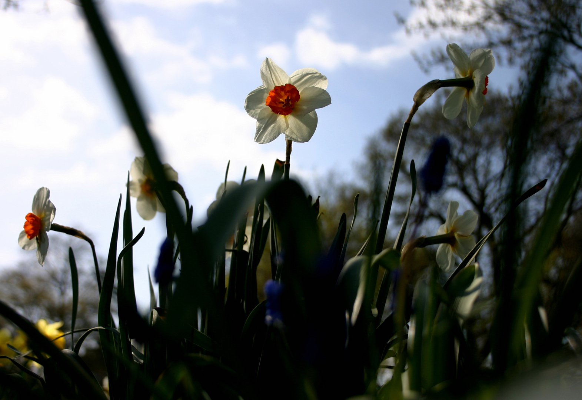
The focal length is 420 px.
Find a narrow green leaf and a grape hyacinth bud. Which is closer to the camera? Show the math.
Narrow green leaf: at (74, 290), depth ≈ 39.5 cm
Grape hyacinth bud: at (436, 166), depth ≈ 32.5 cm
Comparison: 32.5 < 39.5
Closer to the camera: grape hyacinth bud
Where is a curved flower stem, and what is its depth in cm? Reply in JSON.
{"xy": [84, 238], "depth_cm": 42.0}
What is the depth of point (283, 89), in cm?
43.5
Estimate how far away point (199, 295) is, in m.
0.165
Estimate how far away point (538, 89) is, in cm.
18.0
